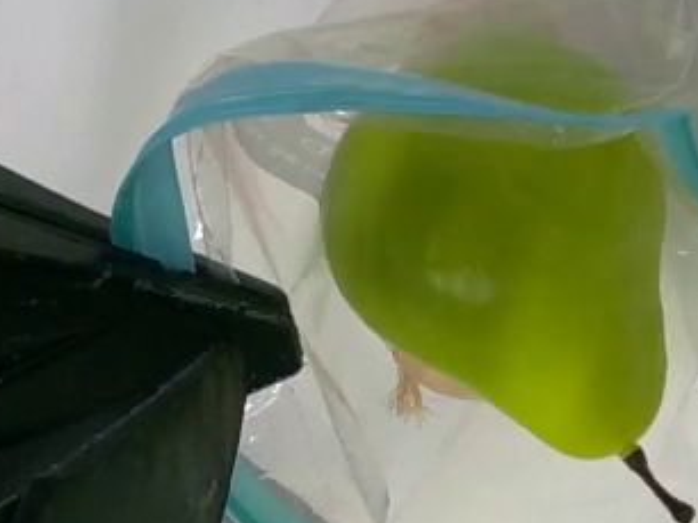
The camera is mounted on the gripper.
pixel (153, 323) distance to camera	0.151 metres
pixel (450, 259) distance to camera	0.158 metres
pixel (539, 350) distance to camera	0.162 metres
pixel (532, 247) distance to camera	0.154 metres
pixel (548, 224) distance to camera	0.153 metres
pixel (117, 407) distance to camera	0.122 metres
